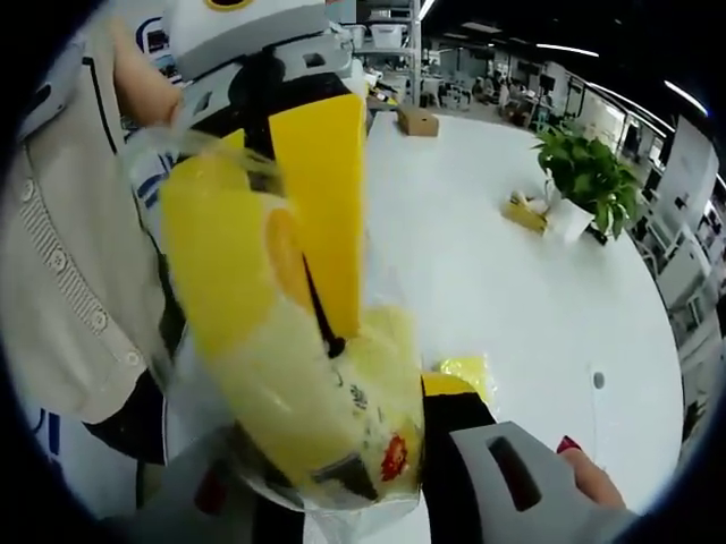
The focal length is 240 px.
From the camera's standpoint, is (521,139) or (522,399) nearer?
(522,399)

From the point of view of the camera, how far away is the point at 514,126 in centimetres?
366.2

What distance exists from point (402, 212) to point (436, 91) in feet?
17.067

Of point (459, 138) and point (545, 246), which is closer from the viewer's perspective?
point (545, 246)

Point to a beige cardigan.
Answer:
(69, 283)

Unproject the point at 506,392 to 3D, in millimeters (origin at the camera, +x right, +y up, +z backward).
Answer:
(234, -206, -305)

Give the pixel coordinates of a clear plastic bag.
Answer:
[329,419]

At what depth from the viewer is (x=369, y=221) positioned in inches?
23.31

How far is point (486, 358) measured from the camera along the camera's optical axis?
351 mm

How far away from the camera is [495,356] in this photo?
0.351 metres

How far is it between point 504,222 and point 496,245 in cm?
10.9

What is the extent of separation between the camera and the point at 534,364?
32.7 cm

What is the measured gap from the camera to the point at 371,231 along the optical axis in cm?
56.7

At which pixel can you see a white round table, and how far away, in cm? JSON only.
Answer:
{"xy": [511, 306], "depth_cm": 41.0}

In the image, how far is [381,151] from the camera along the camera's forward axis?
34.87 inches

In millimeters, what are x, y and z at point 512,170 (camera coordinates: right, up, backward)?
(602, 400, -786)

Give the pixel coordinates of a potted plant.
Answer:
[584,170]

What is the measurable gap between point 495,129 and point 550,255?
1153mm

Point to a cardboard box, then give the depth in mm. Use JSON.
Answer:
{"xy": [418, 121], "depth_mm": 961}

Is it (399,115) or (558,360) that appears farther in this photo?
(399,115)

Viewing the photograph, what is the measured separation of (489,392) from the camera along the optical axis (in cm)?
31.1

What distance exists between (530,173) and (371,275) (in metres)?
0.855
